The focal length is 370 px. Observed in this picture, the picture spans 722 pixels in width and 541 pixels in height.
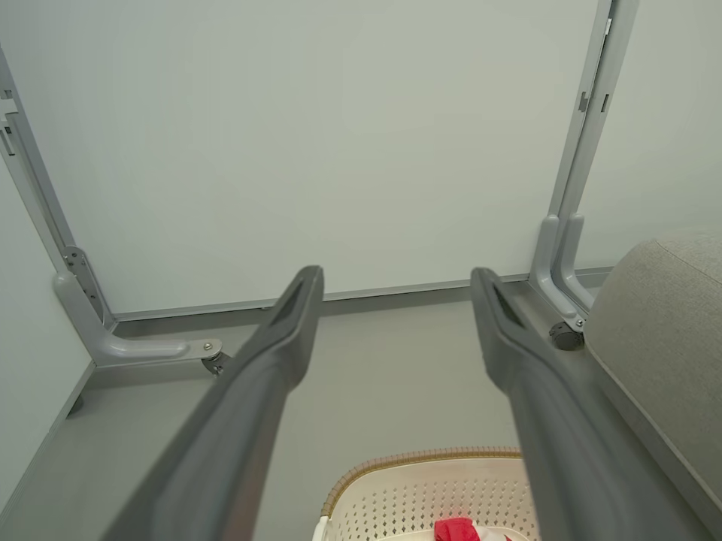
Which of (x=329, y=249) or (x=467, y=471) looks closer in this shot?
(x=467, y=471)

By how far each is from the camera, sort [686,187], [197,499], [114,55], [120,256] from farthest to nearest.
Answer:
[686,187] > [120,256] > [114,55] > [197,499]

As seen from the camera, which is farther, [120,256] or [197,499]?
[120,256]

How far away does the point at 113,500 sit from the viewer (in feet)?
1.79

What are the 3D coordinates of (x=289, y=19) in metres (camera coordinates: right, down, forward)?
(-0.109, -0.382, 0.551)

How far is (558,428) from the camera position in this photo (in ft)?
0.21

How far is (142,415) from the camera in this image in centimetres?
66.8

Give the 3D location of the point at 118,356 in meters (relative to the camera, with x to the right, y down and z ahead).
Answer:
(-0.418, 0.149, 0.660)

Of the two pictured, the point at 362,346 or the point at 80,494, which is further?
the point at 362,346

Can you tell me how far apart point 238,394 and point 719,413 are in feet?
1.85

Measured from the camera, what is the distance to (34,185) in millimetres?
599

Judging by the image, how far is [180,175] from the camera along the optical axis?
0.65m

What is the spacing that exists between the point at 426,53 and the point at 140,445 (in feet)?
2.63

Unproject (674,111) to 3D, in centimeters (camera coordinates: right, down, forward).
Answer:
(66.5, -33.8, 71.1)

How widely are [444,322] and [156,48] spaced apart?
0.74 metres

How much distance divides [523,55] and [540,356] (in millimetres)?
725

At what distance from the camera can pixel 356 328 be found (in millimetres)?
845

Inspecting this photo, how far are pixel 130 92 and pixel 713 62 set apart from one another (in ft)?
3.58

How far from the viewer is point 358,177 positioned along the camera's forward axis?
0.70m

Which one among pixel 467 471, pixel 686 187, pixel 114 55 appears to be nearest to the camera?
pixel 467 471

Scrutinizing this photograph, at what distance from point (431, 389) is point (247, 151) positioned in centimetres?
54.5

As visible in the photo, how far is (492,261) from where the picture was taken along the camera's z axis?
84.2 centimetres

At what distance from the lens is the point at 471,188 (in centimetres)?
74.2
